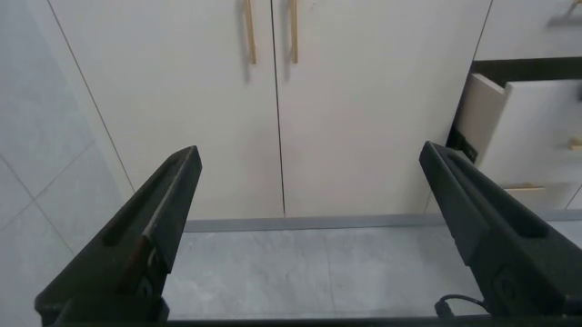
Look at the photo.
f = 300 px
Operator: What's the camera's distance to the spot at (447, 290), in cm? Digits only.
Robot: 82.3
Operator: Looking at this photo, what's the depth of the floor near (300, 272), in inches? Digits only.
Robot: 34.5
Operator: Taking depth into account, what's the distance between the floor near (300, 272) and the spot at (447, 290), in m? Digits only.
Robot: 0.417
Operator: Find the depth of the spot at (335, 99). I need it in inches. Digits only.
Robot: 26.3
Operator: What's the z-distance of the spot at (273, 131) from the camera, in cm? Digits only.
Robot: 71.4
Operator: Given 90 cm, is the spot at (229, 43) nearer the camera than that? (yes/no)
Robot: yes
